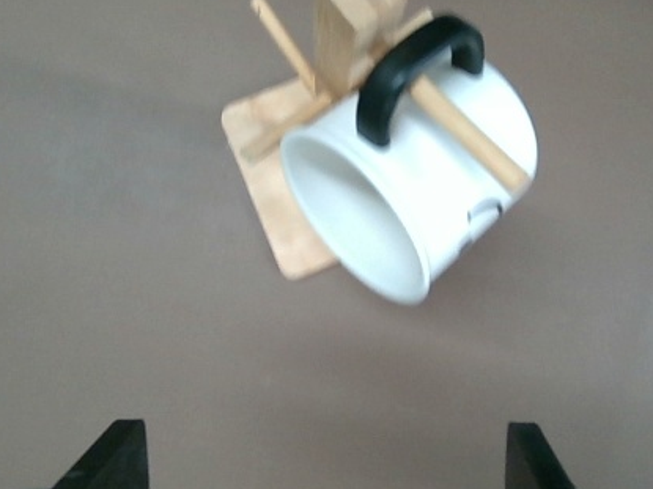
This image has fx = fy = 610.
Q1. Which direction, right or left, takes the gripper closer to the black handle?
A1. Right.

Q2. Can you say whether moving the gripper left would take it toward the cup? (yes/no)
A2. No.

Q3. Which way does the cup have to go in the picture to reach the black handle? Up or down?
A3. Up.

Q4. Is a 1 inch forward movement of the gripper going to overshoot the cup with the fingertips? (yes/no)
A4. No.

